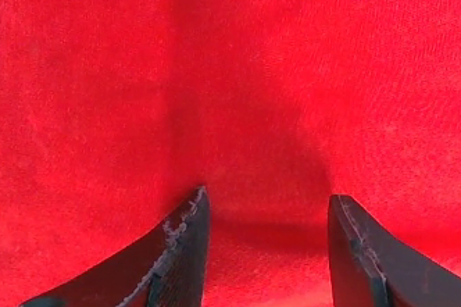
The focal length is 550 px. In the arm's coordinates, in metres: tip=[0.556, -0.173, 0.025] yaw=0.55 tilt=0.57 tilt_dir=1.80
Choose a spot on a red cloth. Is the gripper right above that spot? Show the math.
Red cloth: pixel (120, 13)
Where the gripper would land: (268, 199)
Gap right in the picture ≈ -0.035 m
Gap up in the picture ≈ 0.052 m
Picture right, in the arm's axes = (cos(yaw), sin(yaw)) = (cos(0.55), sin(0.55)) = (0.853, 0.523)
Picture up, in the arm's axes = (-sin(yaw), cos(yaw)) = (-0.523, 0.853)
Move = gap right × picture right + gap up × picture up = -0.035 × (0.853, 0.523) + 0.052 × (-0.523, 0.853) = (-0.057, 0.026) m
Goal = tip + move = (0.556, -0.173) + (-0.057, 0.026) = (0.499, -0.147) m
Length of the move = √((-0.057)² + 0.026²) = 0.063 m
Lined up (within 0.02 m)? 0.063 ≥ 0.02, so no
